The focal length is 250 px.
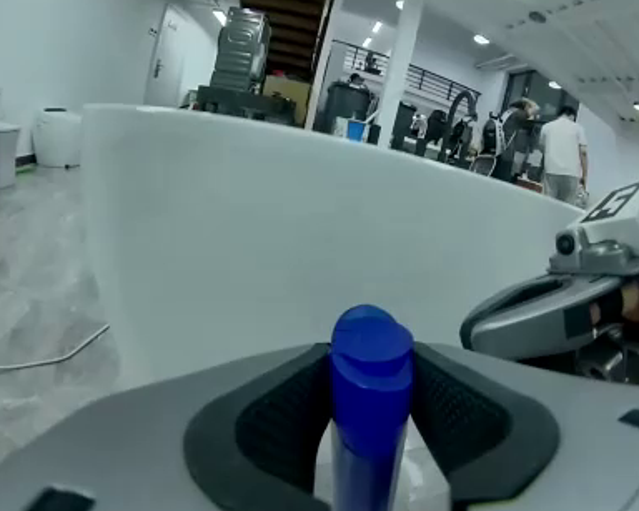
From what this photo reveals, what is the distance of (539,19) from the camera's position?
129.4 centimetres

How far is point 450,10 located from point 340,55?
1920 mm

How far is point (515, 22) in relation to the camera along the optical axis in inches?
73.04

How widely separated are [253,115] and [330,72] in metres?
2.02

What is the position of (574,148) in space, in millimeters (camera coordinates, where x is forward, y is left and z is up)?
(1773, -2845, 1133)

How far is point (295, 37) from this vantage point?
3.24 meters

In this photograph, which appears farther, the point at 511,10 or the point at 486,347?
the point at 511,10

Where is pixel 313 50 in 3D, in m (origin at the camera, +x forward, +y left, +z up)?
(3.453, 0.232, 3.423)

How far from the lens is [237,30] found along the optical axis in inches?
94.58

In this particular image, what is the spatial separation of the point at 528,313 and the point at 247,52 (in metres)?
3.66

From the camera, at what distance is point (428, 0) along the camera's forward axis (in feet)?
6.72

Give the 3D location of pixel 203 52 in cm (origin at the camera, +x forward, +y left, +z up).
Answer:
(452.0, 284.8, 444.0)

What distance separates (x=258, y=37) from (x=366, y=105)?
166.1 centimetres

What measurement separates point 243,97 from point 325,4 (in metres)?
2.27

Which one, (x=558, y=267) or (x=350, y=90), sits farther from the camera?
(x=350, y=90)

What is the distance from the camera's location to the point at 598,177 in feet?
10.79

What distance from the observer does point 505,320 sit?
4.98 inches

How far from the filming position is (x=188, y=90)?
14.940ft

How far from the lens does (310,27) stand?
3.00 metres

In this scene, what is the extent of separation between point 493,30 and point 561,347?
441.3 cm
